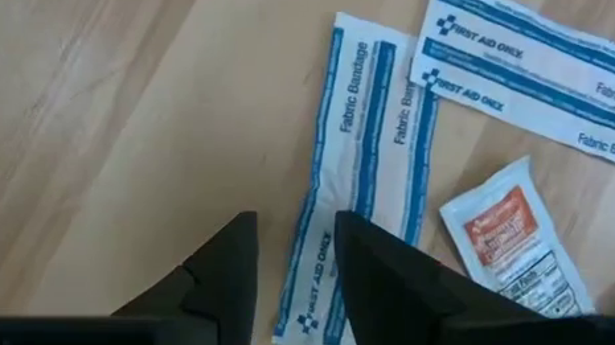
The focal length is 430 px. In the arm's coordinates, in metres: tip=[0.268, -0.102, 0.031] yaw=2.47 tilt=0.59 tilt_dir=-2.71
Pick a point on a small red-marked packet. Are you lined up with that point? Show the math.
Small red-marked packet: pixel (508, 241)
Where the gripper would land: (295, 233)
Gap right in the picture ≈ 0.064 m
Gap up in the picture ≈ -0.002 m
Picture right, in the arm's axes = (cos(yaw), sin(yaw)) = (cos(2.47), sin(2.47)) = (-0.783, 0.622)
Picture up, in the arm's axes = (-sin(yaw), cos(yaw)) = (-0.622, -0.783)
Move = gap right × picture right + gap up × picture up = 0.064 × (-0.783, 0.622) + (-0.002) × (-0.622, -0.783) = (-0.049, 0.041) m
New position = tip + move = (0.268, -0.102) + (-0.049, 0.041) = (0.219, -0.061) m
Distance to move = √((-0.049)² + 0.041²) = 0.064 m
Lined up (within 0.02 m)? 0.064 ≥ 0.02, so no
